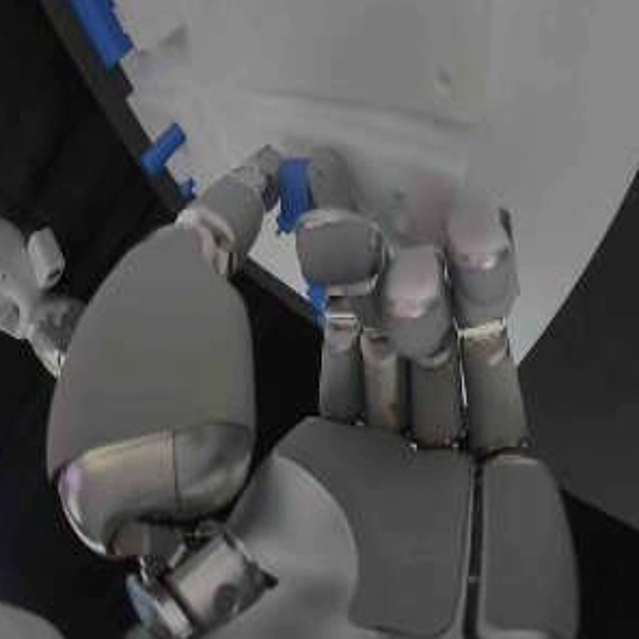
Between the spot at (x=434, y=417) and the spot at (x=450, y=42), the one closer to the camera is the spot at (x=450, y=42).
Relative to the camera, the spot at (x=415, y=165) sits at a depth of 9.4 centimeters.
The estimated distance from the spot at (x=415, y=165) to the spot at (x=434, y=417) is 7.0 centimeters.
The picture puts the spot at (x=327, y=126) at a depth of 11.2 centimeters.
Seen from the camera, the spot at (x=545, y=106) lies at a depth of 5.8 centimeters.
